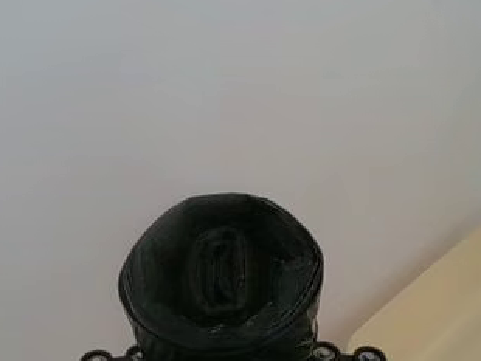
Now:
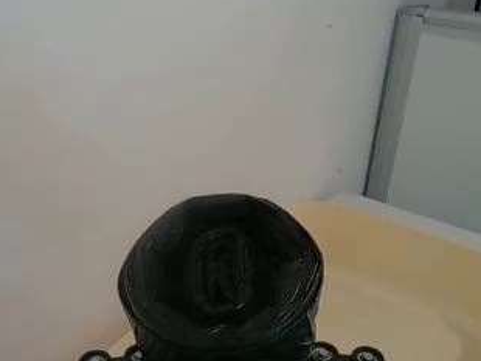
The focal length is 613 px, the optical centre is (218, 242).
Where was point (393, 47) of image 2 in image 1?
out of view
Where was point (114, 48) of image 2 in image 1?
[345, 73]
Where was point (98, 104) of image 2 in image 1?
[335, 120]
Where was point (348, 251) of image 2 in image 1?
out of view
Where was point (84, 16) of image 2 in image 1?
[321, 49]
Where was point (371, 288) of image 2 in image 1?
out of view
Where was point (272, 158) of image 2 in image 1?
out of view
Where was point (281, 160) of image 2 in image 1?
out of view
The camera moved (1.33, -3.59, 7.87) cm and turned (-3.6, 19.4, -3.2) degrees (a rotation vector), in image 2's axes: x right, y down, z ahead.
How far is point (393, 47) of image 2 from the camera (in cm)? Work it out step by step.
Same point in image 1: out of view, so can't triangulate
Depth by eye ≈ 86.3 cm
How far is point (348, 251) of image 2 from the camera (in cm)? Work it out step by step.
Same point in image 1: out of view, so can't triangulate
Depth by eye ≈ 68.2 cm
